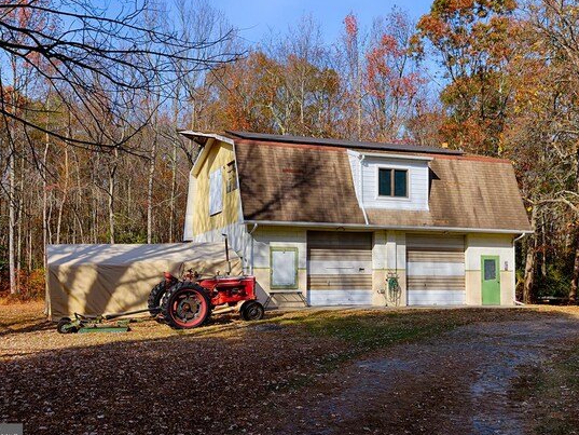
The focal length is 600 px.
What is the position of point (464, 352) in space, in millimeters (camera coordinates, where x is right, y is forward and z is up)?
(3318, 11350, -2560)

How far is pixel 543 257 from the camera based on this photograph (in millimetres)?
31475

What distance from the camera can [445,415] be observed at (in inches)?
274

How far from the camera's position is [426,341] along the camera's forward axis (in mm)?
12696

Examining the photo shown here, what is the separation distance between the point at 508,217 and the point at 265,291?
32.1 feet

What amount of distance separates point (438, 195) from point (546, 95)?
204 inches

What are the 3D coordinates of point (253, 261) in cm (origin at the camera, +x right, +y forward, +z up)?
(-117, 1963, -145)

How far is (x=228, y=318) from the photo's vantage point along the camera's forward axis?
17241mm

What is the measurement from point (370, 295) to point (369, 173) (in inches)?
170

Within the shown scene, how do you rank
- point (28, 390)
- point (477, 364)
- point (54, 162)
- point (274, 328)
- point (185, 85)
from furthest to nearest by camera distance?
1. point (54, 162)
2. point (274, 328)
3. point (477, 364)
4. point (28, 390)
5. point (185, 85)

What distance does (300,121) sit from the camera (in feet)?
114

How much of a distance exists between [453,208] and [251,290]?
9.03m

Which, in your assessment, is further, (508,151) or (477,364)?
(508,151)

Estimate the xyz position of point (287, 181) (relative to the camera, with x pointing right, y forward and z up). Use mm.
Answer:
(-73, 20316, 1207)

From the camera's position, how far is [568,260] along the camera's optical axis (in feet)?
101

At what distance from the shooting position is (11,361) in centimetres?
1009

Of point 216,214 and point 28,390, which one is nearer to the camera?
point 28,390

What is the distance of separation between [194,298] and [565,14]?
1612cm

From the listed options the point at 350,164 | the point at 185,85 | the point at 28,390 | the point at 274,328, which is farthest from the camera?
the point at 350,164

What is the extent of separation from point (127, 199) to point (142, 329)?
20.0 metres

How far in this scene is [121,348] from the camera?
11712mm

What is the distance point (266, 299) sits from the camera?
1961 centimetres

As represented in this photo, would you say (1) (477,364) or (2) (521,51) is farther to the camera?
(2) (521,51)
